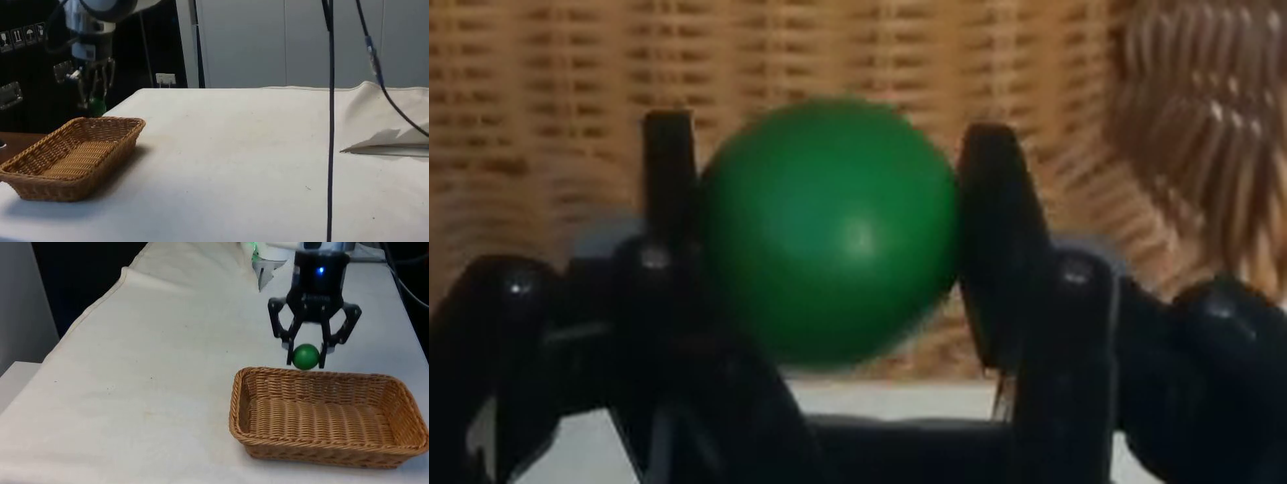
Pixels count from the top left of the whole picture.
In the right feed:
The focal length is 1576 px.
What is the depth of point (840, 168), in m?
0.20
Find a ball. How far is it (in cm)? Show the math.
Location: (830, 235)
Edges: (828, 99), (828, 370)
Span in the image = 370 - 99 = 271 px
Real span ≈ 3.6 cm
Distance from the camera = focal length * real span / span in the image = 1576 * 3.6 / 271 = 20.9 cm
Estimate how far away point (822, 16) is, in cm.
36.2
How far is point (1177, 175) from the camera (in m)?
0.36
